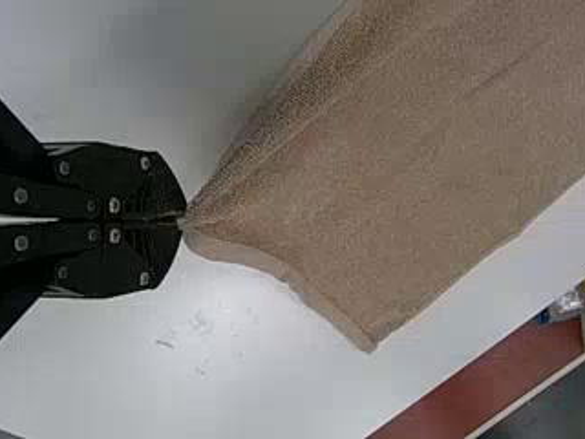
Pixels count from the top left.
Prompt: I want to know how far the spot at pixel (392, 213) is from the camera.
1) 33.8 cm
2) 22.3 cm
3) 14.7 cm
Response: 1

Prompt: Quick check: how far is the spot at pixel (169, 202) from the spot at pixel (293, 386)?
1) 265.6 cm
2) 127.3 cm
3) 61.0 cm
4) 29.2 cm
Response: 4

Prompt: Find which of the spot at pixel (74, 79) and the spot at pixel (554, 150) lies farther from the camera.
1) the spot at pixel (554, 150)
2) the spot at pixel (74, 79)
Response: 1

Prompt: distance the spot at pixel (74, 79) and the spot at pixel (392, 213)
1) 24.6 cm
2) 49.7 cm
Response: 1

